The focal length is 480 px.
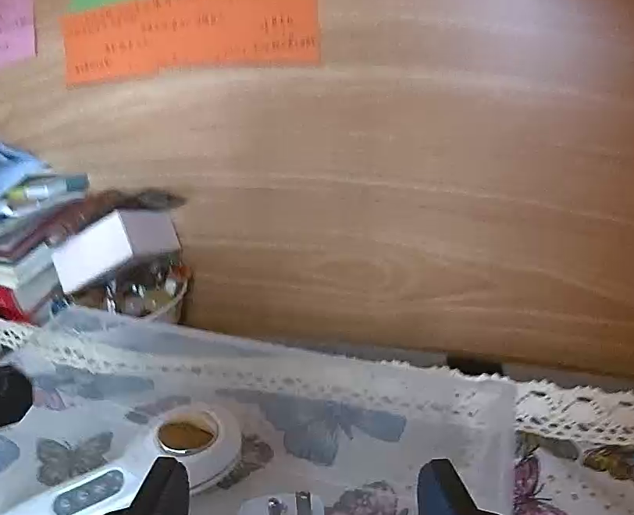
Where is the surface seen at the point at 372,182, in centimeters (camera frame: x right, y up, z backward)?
(3.7, 5.2, -32.3)

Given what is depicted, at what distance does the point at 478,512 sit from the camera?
84 millimetres

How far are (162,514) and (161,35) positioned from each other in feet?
1.047

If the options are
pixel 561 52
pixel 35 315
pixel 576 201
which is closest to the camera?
pixel 561 52

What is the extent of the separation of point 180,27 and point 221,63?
1.64 inches

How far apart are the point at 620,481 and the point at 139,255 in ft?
1.112

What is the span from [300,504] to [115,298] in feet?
0.683

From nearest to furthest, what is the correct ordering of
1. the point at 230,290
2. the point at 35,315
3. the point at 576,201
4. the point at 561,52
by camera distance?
1. the point at 561,52
2. the point at 576,201
3. the point at 35,315
4. the point at 230,290

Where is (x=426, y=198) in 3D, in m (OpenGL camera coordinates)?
(0.073, 0.041, -0.318)

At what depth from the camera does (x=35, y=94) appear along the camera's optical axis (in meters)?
0.347

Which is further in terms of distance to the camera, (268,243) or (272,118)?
(268,243)

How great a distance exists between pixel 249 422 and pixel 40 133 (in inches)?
12.06

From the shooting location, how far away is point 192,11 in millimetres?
295

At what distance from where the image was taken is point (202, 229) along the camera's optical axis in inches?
14.48

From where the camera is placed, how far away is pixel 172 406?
11.29 inches

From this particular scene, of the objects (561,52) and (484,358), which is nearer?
(561,52)

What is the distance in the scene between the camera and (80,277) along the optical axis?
31.4cm

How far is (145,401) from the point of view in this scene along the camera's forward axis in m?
0.291

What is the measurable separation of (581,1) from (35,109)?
0.415 m

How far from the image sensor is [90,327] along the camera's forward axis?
280 mm

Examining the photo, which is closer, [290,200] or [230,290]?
[290,200]

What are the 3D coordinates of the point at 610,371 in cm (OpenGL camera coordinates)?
(23.6, -8.0, -32.6)

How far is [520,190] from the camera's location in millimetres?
298
